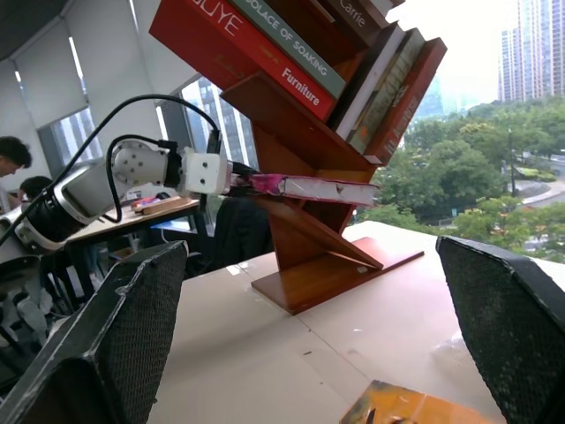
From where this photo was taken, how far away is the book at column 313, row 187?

17.5 inches.

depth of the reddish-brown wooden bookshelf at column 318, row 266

25.8 inches.

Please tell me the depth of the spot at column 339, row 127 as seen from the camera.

20.4 inches.

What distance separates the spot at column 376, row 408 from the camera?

11.2 inches.

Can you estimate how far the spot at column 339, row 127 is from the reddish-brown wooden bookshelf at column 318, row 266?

10.5 inches.

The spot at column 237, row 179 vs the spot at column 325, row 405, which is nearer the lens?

The spot at column 325, row 405.

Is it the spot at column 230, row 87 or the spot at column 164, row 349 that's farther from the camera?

The spot at column 230, row 87.

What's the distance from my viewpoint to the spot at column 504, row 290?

2.8 inches.

